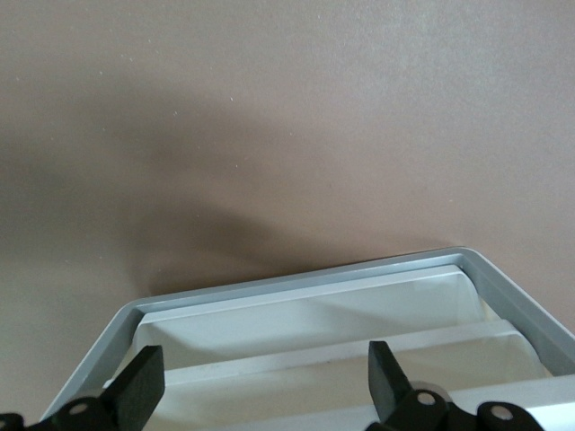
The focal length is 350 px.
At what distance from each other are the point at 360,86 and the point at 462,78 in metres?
0.064

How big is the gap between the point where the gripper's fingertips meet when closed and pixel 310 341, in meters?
0.108

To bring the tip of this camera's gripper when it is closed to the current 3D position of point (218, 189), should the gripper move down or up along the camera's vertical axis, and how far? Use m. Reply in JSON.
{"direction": "up", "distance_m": 0.084}

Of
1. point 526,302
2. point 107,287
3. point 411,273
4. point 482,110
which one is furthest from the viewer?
point 107,287

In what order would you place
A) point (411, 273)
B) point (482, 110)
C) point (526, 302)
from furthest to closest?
point (411, 273) > point (482, 110) > point (526, 302)

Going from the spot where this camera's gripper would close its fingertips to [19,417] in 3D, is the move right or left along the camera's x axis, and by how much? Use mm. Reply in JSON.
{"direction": "left", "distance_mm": 68}

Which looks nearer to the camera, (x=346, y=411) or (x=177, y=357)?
(x=346, y=411)

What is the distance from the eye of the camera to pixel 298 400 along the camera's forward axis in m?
0.199

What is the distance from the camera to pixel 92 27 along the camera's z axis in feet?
0.698

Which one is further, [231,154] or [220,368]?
[231,154]

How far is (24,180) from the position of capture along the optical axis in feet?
0.828

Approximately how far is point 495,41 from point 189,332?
0.944 feet

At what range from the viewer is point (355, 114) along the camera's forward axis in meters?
0.230

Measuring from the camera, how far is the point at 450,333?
0.629ft

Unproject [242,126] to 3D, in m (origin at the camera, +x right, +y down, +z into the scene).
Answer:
(-0.032, -0.063, 0.235)

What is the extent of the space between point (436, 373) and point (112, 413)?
0.527 feet

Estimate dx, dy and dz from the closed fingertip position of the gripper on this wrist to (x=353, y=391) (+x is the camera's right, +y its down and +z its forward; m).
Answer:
(0.046, 0.035, 0.032)

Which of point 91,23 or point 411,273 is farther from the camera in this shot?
point 411,273

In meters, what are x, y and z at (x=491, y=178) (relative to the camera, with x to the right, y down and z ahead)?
(0.143, -0.029, 0.245)

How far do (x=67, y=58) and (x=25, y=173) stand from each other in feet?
0.298

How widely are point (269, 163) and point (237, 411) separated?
0.521 ft

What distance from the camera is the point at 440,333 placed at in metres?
0.193

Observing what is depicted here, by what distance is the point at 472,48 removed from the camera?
0.697 feet

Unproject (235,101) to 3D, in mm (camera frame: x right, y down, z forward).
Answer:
(-36, -78, 228)

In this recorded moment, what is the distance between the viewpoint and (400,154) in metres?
0.240

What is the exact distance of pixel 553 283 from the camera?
0.279 metres

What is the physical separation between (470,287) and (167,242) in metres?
0.224
